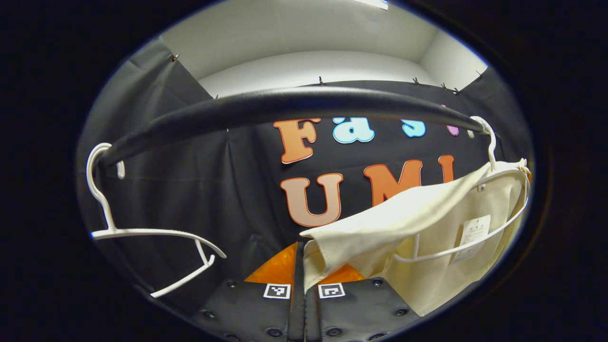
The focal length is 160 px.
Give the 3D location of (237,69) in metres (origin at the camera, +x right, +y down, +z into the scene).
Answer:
(-0.693, -1.223, 1.104)

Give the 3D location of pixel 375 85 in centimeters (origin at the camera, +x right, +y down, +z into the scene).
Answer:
(51.9, -73.1, 84.9)

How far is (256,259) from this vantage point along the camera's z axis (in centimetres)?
74.1

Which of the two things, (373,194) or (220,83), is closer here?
(373,194)

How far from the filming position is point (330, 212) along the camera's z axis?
774 mm

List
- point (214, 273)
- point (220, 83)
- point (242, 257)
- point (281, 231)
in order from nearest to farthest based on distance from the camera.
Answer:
1. point (214, 273)
2. point (242, 257)
3. point (281, 231)
4. point (220, 83)

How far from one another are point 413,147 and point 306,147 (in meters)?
0.658

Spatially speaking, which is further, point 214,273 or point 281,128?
point 281,128

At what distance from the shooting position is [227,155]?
2.867ft

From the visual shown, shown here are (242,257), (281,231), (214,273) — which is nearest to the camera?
(214,273)

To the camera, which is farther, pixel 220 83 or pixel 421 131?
pixel 220 83

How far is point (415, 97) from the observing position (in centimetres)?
76.1

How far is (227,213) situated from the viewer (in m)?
0.715

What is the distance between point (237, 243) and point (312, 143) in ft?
2.518

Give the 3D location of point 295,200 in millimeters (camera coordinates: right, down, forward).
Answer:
(-46, 173, 824)

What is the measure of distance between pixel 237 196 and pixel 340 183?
0.607 meters

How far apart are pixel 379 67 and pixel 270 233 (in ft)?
5.596

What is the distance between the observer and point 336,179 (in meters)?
0.788

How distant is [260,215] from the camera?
2.838ft

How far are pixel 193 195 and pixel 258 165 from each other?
48.0cm

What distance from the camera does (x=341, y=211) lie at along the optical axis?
763mm

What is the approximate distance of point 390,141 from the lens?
0.768m

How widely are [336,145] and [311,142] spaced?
142 mm
